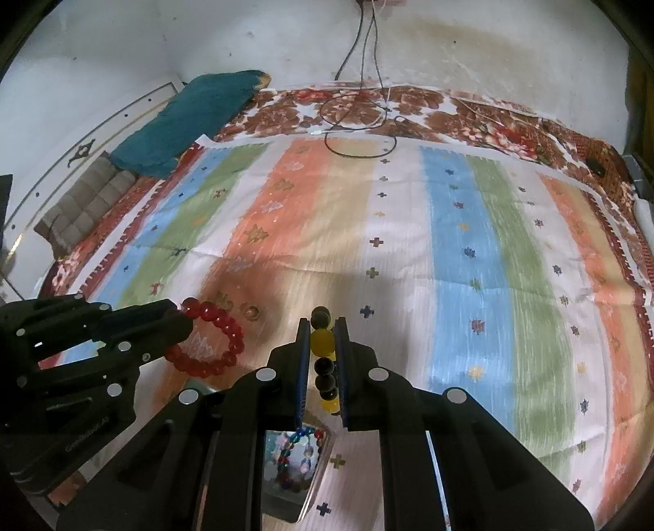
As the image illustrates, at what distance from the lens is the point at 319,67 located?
2.348 ft

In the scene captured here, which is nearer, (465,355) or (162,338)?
(162,338)

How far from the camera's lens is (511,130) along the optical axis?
536mm

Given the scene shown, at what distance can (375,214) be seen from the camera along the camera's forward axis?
1.275 feet

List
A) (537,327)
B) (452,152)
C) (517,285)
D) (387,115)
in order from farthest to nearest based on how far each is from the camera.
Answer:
(387,115), (452,152), (517,285), (537,327)

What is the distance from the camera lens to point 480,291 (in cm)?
28.3

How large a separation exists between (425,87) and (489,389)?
88.7 cm

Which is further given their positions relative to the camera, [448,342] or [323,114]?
[323,114]

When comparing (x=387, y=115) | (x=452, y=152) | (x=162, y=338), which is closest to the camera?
(x=162, y=338)

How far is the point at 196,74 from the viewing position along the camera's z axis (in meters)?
0.781

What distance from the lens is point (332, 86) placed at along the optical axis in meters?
0.744

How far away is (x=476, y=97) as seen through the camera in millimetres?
607

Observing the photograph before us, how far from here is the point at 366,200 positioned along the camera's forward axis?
41.3cm

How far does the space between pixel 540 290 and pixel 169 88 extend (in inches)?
56.65

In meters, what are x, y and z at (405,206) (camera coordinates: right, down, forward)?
(0.131, -0.100, 0.394)

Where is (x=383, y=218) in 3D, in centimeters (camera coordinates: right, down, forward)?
(9.0, -7.6, 38.1)

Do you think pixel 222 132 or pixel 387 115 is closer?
pixel 387 115

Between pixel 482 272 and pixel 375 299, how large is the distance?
0.159 m

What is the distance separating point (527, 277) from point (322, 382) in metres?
0.348

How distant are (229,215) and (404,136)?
0.470 m

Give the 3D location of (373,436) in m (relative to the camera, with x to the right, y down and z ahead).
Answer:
(0.046, 0.165, 0.201)

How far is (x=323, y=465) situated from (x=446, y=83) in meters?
1.034

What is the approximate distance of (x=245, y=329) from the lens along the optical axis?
0.288 m
